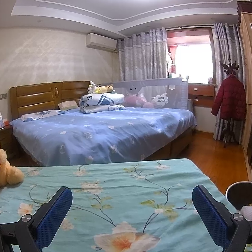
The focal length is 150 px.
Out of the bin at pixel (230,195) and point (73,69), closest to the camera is the bin at pixel (230,195).
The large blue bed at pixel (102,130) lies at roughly 0.73 meters from the camera.
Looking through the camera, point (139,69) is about 2.99 meters away.
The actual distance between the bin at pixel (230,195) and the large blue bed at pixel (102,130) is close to 0.63 meters.
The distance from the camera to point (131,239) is 0.19 meters.
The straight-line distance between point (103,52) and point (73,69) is 0.93 meters.
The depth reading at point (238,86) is 1.62 meters.
